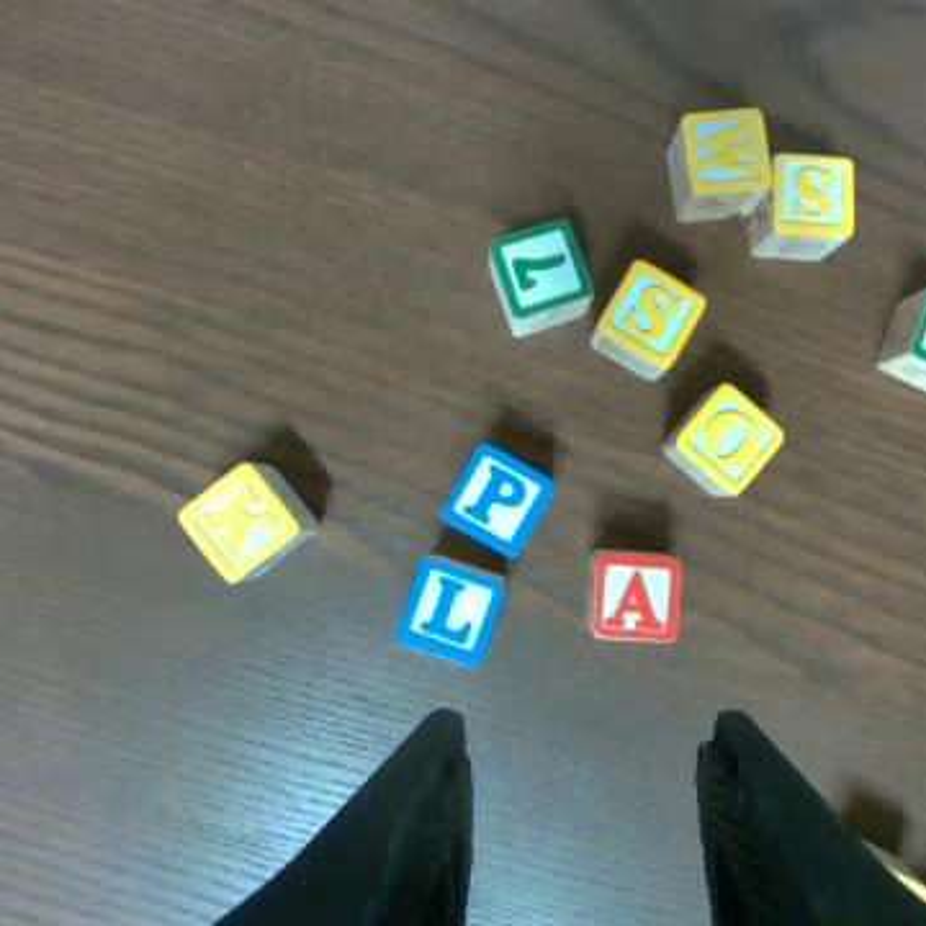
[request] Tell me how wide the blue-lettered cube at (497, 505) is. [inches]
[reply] 1 inch
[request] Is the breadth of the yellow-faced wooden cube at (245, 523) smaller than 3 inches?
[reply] yes
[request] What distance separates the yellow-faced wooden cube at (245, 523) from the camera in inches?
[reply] 11 inches
